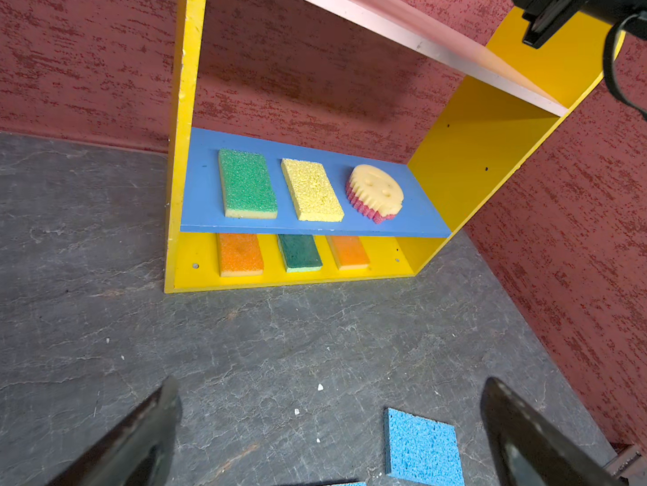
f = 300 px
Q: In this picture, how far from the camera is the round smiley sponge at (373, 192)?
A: ~51.4 centimetres.
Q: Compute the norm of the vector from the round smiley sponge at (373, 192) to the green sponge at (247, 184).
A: ~20.9 centimetres.
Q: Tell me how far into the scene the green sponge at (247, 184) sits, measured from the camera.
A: ~42.7 centimetres.
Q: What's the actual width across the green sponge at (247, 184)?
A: ~6.9 centimetres.
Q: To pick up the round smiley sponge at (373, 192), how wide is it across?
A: ~10.0 centimetres.
